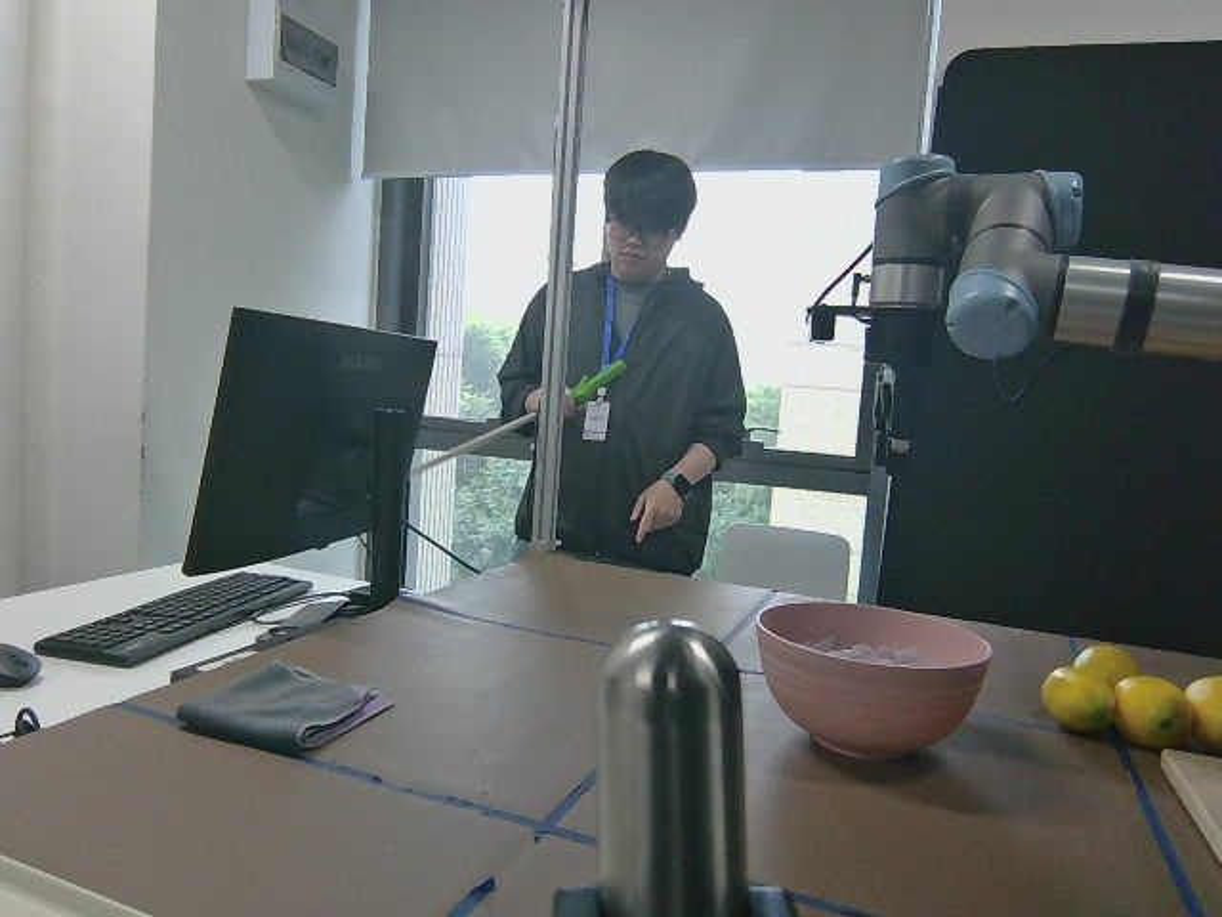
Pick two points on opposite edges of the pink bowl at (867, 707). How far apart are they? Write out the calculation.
Physical size ≈ 16.7 cm
Opposite edges: (762, 661), (973, 701)
Size in pixels = √((973 − 762)² + (701 − 661)²) = 215 px
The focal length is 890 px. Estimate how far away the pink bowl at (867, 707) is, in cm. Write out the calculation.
Distance from the camera = focal length × physical size / size in pixels = 890 × 16.7 / 215 = 69.1 cm
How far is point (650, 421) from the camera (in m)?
2.00
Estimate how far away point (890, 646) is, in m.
0.84
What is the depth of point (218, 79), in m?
2.40
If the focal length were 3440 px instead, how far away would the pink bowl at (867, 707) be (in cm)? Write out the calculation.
Distance from the camera = focal length × physical size / size in pixels = 3440 × 16.7 / 215 = 267.2 cm
